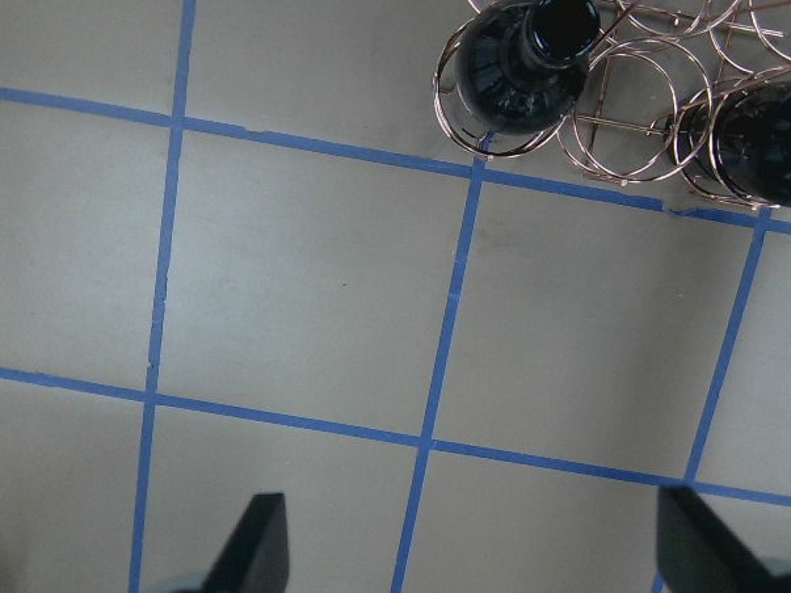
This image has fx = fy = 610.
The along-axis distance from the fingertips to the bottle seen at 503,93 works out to 164 millimeters.
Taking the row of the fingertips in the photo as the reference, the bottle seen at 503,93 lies above it.
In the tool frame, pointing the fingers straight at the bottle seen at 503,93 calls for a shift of 29 millimeters right and 139 millimeters up.
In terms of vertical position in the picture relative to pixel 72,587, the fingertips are further up.
